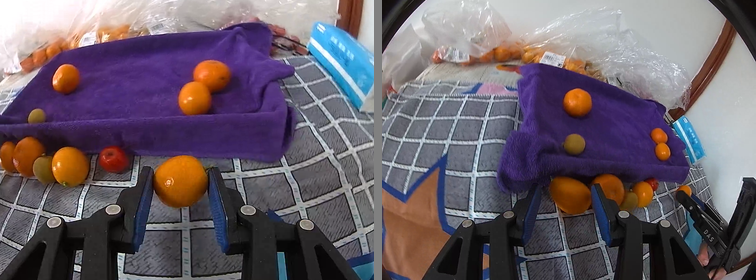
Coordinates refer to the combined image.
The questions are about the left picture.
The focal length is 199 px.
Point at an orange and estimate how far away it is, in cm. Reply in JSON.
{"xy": [180, 181], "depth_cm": 10.5}
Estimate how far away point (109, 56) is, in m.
0.305
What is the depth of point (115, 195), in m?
0.142
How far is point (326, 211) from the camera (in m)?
0.104
